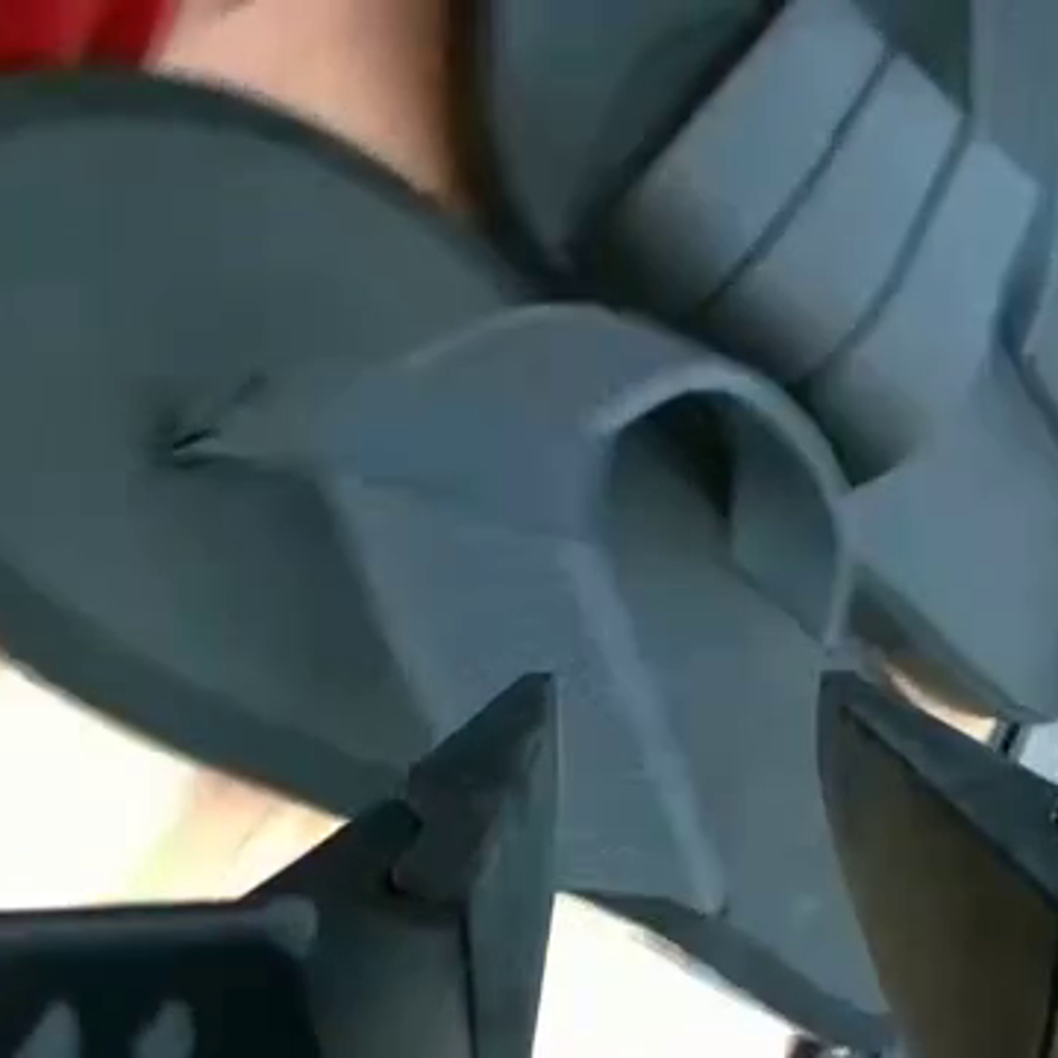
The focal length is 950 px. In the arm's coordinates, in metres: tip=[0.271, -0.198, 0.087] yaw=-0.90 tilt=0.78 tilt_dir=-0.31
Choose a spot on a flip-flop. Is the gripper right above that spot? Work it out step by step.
Flip-flop: at (392, 559)
Spot straight below the gripper: (416, 668)
Gap right in the image ≈ -0.016 m
Gap up in the image ≈ 0.017 m
Image right, in the arm's axes = (cos(yaw), sin(yaw)) = (cos(-0.90), sin(-0.90)) = (0.622, -0.783)
Image up, in the arm's axes = (-sin(yaw), cos(yaw)) = (0.783, 0.622)
Move = gap right × image right + gap up × image up = -0.016 × (0.622, -0.783) + 0.017 × (0.783, 0.622) = (0.003, 0.023) m
Target = tip + move = (0.271, -0.198) + (0.003, 0.023) = (0.274, -0.175) m
Distance to move = √(0.003² + 0.023²) = 0.023 m
Lined up (within 0.02 m)? 0.023 ≥ 0.02, so no
